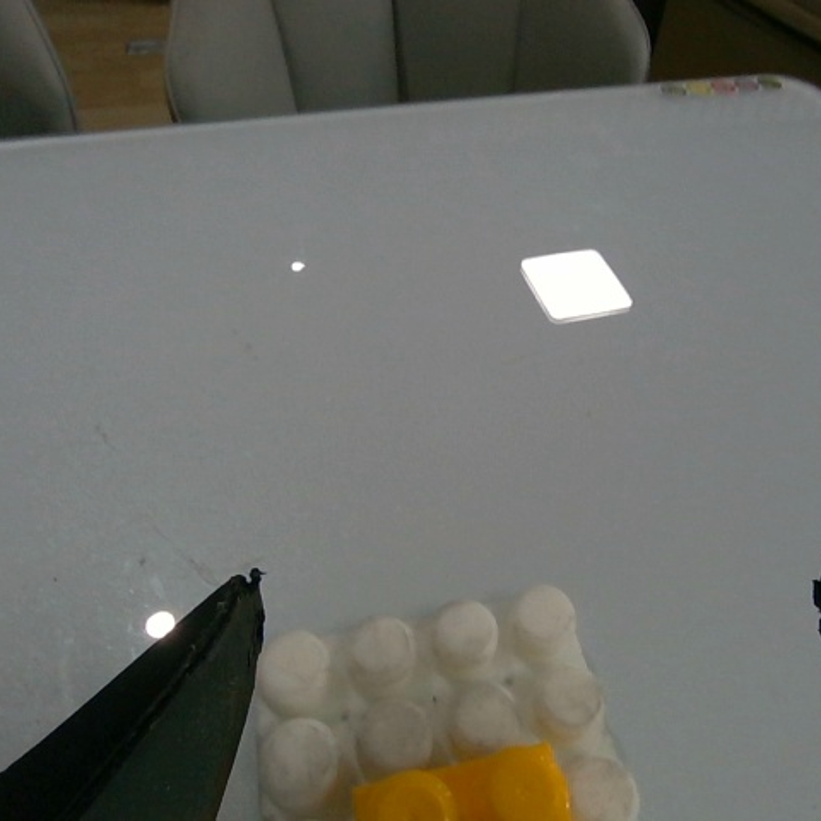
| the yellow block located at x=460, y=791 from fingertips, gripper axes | Left by 0.8 cm; down by 11.7 cm; forward by 3.6 cm |
